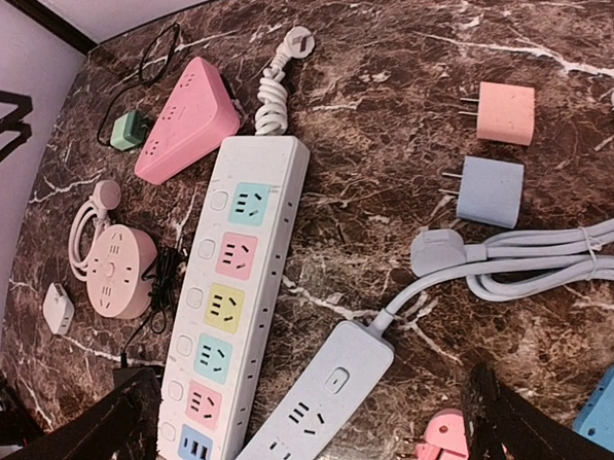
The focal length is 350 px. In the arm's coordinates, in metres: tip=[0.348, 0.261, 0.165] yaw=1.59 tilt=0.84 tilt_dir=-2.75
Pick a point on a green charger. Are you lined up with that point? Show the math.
Green charger: pixel (130, 128)
Spot straight below the gripper: (387, 355)
Gap right in the image ≈ -0.293 m
Gap up in the image ≈ 0.244 m
Image right, in the arm's axes = (cos(yaw), sin(yaw)) = (cos(1.59), sin(1.59)) = (-0.019, 1.000)
Image up, in the arm's axes = (-sin(yaw), cos(yaw)) = (-1.000, -0.019)
Move = gap right · image right + gap up · image up = -0.293 · (-0.019, 1.000) + 0.244 · (-1.000, -0.019) = (-0.238, -0.298) m
New position = tip + move = (0.348, 0.261) + (-0.238, -0.298) = (0.110, -0.037) m
Length of the move = √((-0.238)² + (-0.298)²) = 0.381 m
Lined up (within 0.02 m)? 0.381 ≥ 0.02, so no
